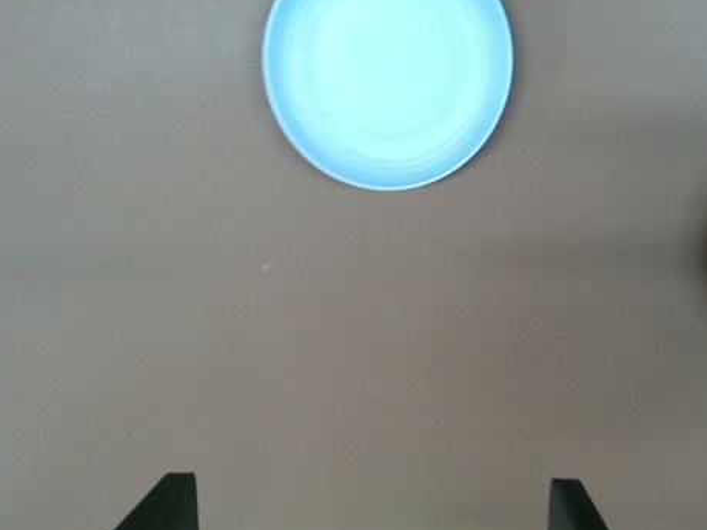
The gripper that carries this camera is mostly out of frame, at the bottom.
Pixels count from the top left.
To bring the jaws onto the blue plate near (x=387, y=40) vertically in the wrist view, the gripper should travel 23.4 cm up.
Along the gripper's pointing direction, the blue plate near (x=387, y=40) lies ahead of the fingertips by 34.3 cm.
